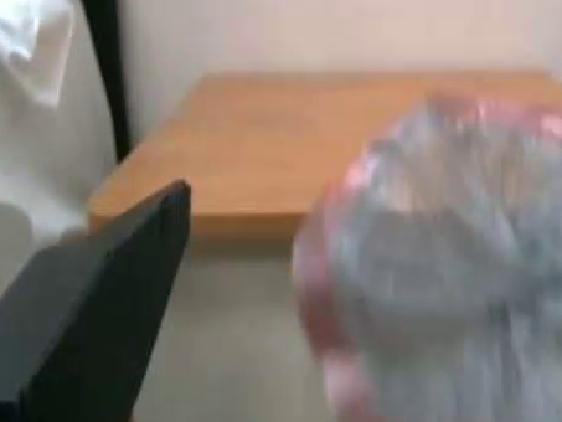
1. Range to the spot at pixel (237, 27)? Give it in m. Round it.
~0.71 m
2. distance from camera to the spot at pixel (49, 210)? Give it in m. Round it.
~0.51 m
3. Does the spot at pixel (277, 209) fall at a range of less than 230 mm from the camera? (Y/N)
N
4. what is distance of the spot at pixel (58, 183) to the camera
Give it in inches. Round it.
~21 in
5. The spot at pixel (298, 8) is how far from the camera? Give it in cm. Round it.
~70 cm
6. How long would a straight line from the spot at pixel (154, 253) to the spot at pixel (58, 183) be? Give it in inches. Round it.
~18 in
